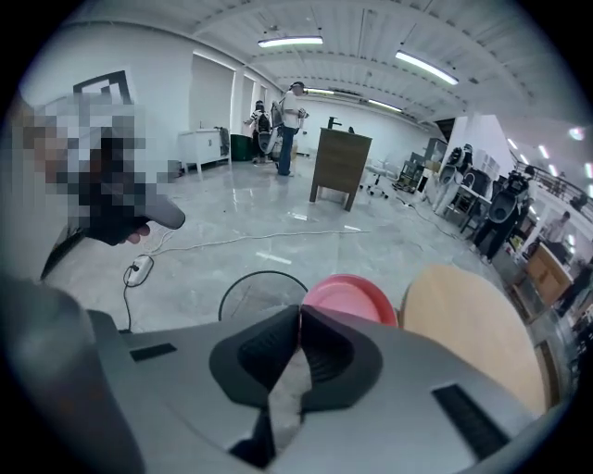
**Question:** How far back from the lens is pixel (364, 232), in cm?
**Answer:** 114.1 cm

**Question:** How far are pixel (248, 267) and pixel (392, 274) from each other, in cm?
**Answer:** 87.4 cm

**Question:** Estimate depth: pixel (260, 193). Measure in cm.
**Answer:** 154.2 cm

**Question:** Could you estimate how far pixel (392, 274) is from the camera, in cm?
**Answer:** 79.4 cm

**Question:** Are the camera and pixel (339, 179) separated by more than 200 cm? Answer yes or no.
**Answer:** no

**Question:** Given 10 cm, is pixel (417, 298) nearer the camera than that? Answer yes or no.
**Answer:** no

